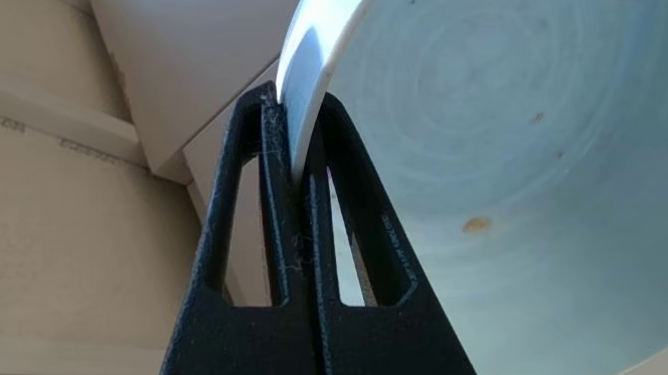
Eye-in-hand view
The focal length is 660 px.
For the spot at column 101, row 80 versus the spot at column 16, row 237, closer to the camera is the spot at column 16, row 237.
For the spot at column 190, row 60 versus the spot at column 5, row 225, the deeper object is the spot at column 190, row 60.
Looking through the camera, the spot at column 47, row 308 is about 367 mm away.
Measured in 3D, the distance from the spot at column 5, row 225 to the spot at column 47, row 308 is 58 mm.
